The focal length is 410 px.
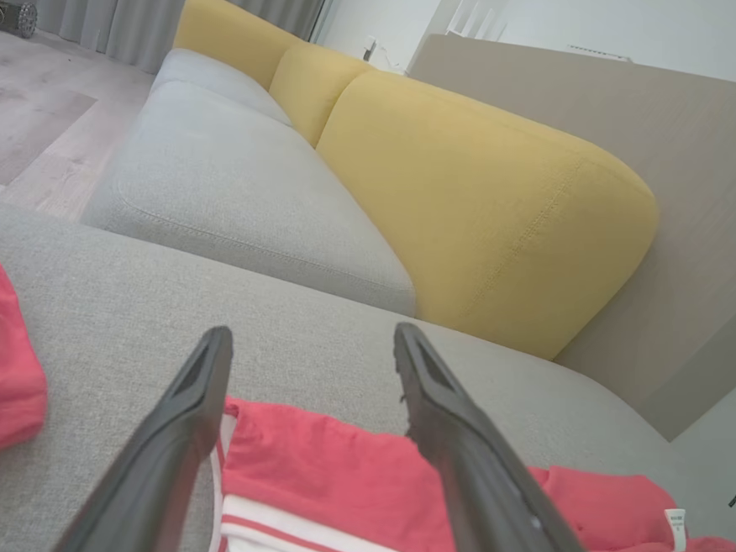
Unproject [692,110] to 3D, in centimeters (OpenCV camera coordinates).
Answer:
(60.5, -30.9, 84.7)

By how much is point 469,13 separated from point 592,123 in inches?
40.34

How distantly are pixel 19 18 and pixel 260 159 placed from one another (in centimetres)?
266.8

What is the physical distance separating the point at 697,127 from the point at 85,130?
186.5 centimetres

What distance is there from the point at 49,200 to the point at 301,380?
109.0 cm

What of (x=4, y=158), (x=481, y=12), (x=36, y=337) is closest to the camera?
(x=36, y=337)

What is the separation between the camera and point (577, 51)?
1452mm

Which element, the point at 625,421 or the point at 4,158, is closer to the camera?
the point at 625,421

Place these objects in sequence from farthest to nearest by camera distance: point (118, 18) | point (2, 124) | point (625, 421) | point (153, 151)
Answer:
point (118, 18) → point (2, 124) → point (153, 151) → point (625, 421)

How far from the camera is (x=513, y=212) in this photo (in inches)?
28.37

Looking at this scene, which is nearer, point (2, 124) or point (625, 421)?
point (625, 421)

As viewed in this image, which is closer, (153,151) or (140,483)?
(140,483)

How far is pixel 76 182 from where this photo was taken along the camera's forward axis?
1144 mm

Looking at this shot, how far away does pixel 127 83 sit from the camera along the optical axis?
2.488 meters

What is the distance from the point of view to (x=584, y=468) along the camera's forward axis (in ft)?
1.334

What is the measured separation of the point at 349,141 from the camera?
1.351m

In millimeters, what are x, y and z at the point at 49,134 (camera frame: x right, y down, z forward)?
(-1122, -507, 1322)

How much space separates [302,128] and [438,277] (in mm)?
1227

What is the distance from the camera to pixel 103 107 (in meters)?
1.860

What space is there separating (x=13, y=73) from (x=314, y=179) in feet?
5.868

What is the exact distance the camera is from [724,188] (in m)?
0.768

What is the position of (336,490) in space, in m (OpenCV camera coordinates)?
(-0.017, 0.117, 0.216)

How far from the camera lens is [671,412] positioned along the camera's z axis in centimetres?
83.2
